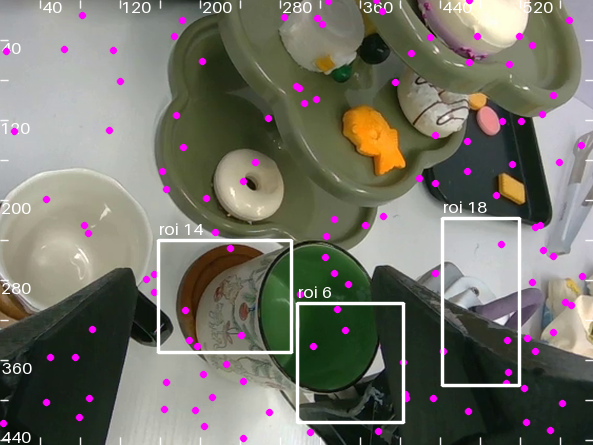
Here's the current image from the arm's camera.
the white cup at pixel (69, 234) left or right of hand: left
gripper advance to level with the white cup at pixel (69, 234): 13 centimetres
